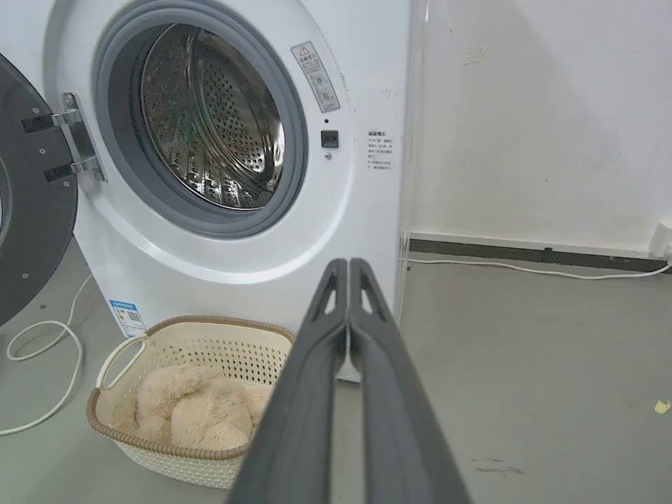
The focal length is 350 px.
Operator: Compared with pixel x=43, y=254, is pixel x=570, y=53 farther from the camera?
Robot: yep
Operator: Compared with pixel x=409, y=292, is pixel x=185, y=136 farther from the camera?
Robot: nope
Operator: Compared with pixel x=185, y=484, is pixel x=178, y=117 farther from the camera?
Robot: yep
Operator: How far off is pixel x=441, y=115 from whoever took this picture? I need it in centimeters. Leave out the unit.
Robot: 87.4
Operator: How far is pixel x=441, y=115 to pixel x=409, y=292? I need it in centimeters. Leave out the unit.
Robot: 47.1
